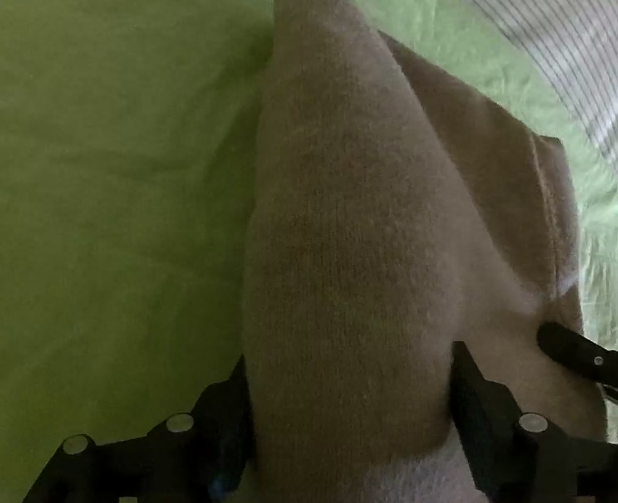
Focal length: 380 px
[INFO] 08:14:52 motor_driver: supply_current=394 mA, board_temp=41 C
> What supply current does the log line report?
394 mA
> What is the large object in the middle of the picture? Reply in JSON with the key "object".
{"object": "brown knit fabric item"}
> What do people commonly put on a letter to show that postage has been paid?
A postage stamp
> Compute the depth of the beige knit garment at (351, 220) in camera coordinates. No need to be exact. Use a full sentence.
The beige knit garment at (351, 220) has a depth from the camera of 10 centimetres.
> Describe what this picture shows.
Black gripper fingers are at a folded, brownish knit piece of fabric lying on a green cloth, with a striped cloth in the top right corner.
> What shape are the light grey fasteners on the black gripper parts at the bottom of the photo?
They are round, like small discs.
